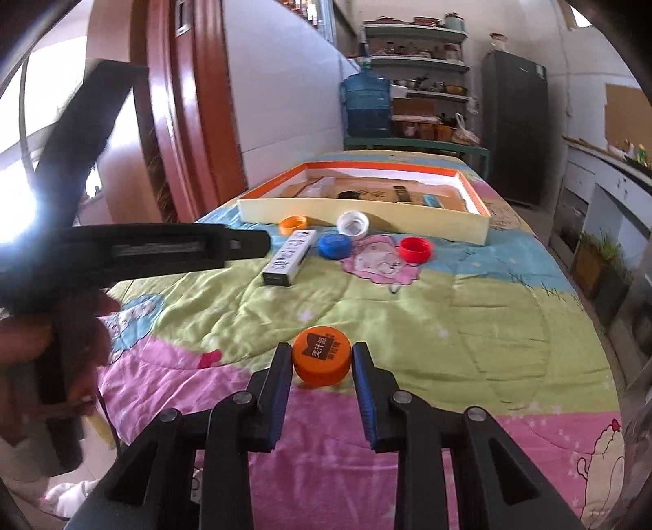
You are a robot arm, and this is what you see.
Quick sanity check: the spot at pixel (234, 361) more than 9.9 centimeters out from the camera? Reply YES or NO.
YES
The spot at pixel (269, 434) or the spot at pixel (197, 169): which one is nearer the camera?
Going with the spot at pixel (269, 434).
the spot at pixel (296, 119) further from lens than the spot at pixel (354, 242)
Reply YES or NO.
YES
